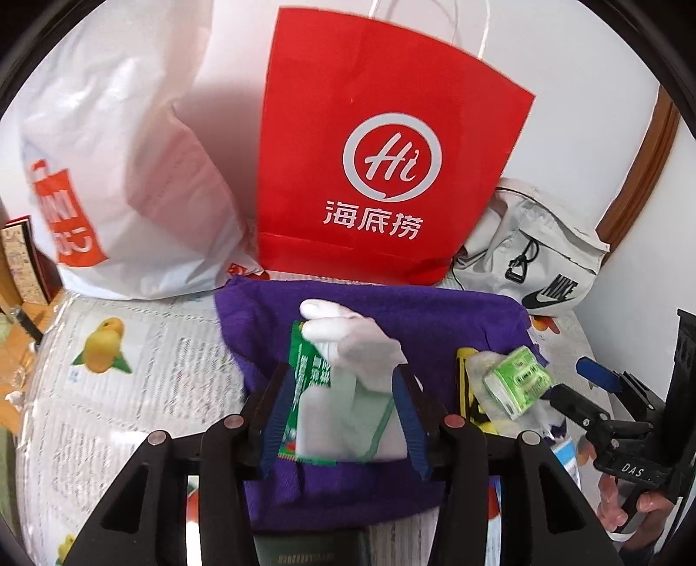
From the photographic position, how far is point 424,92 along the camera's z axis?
15.2 centimetres

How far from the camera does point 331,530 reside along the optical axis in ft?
0.390

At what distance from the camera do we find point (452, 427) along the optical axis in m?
0.073

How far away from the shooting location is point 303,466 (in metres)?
0.173

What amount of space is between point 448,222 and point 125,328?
0.351 m

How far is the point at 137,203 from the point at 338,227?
0.596 ft

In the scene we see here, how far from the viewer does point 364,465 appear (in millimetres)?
187

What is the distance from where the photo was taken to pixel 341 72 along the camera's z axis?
0.141 meters

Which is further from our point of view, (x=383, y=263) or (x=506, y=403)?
(x=383, y=263)

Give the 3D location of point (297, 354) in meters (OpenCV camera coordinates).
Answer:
(-0.040, 0.044, 0.225)

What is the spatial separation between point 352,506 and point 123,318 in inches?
10.89

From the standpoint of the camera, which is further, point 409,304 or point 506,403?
point 409,304

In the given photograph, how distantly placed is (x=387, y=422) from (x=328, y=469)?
60mm

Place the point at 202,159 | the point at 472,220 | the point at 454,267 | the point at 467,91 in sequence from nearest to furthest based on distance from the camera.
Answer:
1. the point at 467,91
2. the point at 202,159
3. the point at 472,220
4. the point at 454,267

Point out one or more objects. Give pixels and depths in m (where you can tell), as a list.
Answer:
- green tissue pack (518, 378): 0.212 m
- red paper bag (383, 165): 0.204 m
- white plastic bag (122, 174)
- green packet (305, 370): 0.217 m
- grey Nike bag (535, 262): 0.290 m
- purple towel (457, 323): 0.305 m

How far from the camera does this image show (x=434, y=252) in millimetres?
281

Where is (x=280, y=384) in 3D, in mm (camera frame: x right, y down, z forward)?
(-25, 32, 100)

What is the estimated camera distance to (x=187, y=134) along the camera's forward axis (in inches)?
5.98
